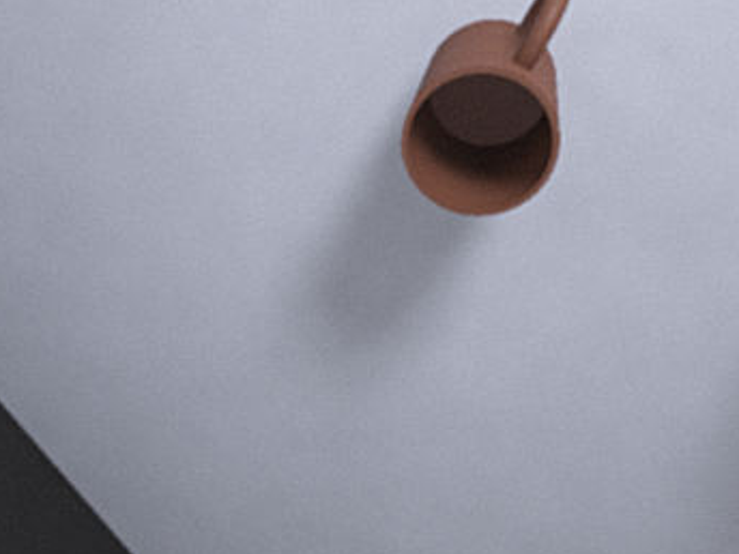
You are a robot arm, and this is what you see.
Which is at less depth: pixel (321,263) or the mug at pixel (488,117)?
mug at pixel (488,117)
Which is at less depth: pixel (729,265) or pixel (555,432)?
pixel (729,265)
Tell me the distance between the camera and pixel (649,353). (Unit: centimeters)
51
How much distance lies between the mug at pixel (488,117) and pixel (729,265), point to point (centimeters)?
16
How far away does pixel (725,325) sit from the point where this was shot (centimeters)?
49
